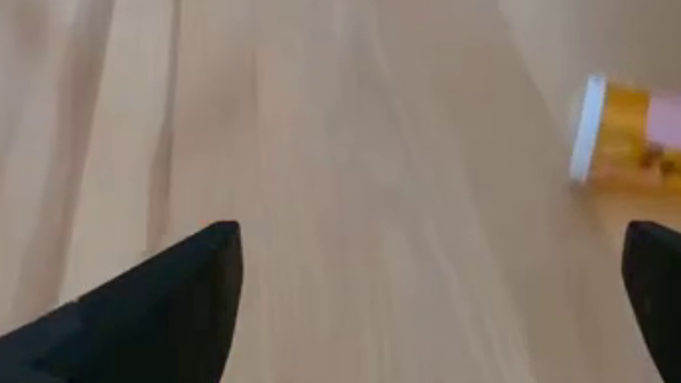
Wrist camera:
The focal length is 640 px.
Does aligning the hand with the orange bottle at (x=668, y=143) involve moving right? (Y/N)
Y
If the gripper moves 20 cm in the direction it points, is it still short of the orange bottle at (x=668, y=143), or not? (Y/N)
N
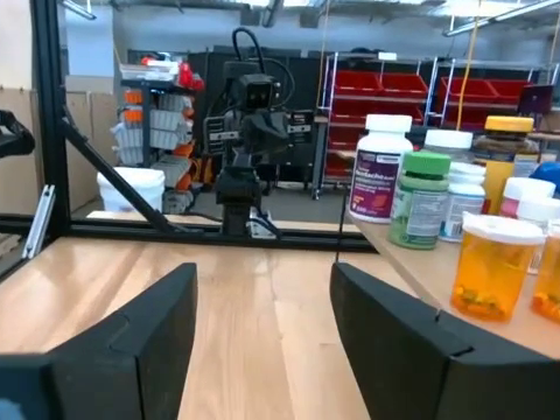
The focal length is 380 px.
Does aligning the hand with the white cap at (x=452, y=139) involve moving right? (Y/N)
Y
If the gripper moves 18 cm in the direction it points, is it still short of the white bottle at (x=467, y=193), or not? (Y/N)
Y
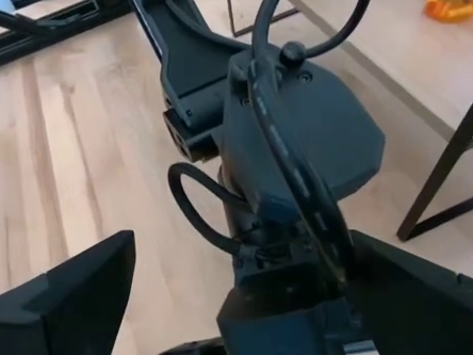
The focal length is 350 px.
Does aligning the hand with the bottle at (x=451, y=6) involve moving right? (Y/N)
Y
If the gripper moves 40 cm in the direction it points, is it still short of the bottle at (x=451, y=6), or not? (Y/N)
N
